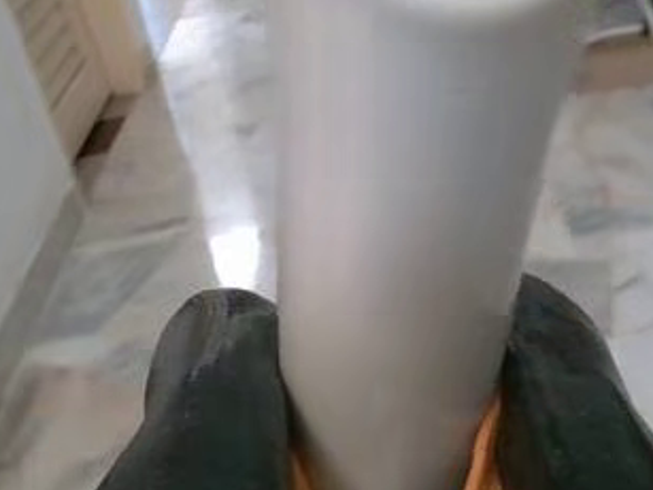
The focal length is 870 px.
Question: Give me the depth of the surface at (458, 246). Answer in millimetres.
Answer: approximately 65 mm

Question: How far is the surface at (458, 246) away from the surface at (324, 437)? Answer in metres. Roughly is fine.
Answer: approximately 0.02 m

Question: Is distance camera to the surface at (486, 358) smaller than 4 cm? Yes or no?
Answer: no

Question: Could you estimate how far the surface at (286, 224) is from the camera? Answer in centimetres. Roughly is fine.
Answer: approximately 7 cm

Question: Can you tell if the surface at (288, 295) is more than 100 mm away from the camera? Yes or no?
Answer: no

